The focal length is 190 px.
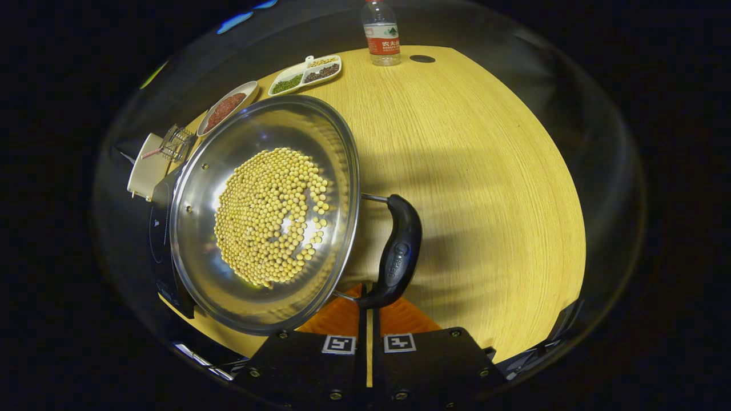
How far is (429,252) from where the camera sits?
0.523 ft

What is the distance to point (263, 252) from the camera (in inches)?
6.83

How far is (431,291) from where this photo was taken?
5.83 inches

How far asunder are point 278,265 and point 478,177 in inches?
9.57

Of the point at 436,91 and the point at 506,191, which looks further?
the point at 436,91

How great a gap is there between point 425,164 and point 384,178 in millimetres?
50

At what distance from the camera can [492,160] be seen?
177 mm

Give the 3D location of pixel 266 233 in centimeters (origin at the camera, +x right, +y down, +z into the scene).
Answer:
(-11.0, 2.9, 17.9)

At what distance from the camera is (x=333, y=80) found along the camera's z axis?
258mm

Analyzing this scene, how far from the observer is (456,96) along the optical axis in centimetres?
21.1

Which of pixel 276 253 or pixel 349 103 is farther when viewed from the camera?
pixel 349 103

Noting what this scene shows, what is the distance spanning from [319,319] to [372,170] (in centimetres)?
16.4

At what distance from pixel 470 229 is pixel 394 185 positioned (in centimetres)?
9.3

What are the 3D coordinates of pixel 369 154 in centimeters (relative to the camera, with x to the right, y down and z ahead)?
(0.3, -7.2, 19.9)

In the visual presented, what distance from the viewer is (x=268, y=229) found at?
17.9 centimetres

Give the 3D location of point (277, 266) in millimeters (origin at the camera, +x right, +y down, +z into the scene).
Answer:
(-93, 67, 165)

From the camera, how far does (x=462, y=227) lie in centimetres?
15.9

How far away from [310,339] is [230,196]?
0.233 metres

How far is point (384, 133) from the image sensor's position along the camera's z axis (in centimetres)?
20.7

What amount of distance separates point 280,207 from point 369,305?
145mm
